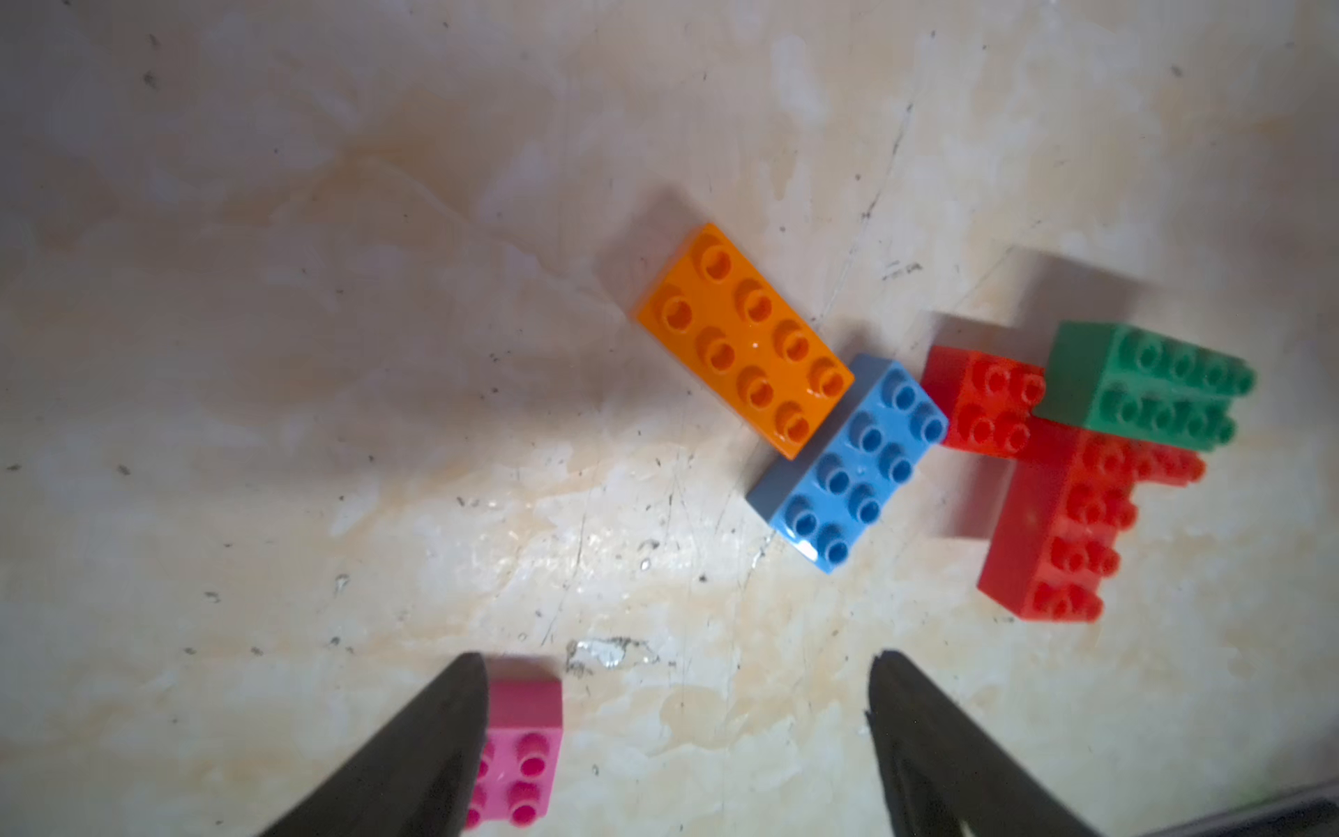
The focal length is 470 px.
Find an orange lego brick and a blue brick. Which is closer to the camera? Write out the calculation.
Orange lego brick: at (713, 309), depth ≈ 12.8 cm
Blue brick: at (820, 495), depth ≈ 15.1 cm
Depths: 12.8 < 15.1
Answer: orange lego brick
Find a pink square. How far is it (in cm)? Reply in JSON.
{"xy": [513, 786], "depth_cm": 14.4}
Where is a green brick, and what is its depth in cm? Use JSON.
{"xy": [1137, 385], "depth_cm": 15.3}
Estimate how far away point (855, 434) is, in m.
0.15
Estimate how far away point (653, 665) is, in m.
0.17
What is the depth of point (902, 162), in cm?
15.4
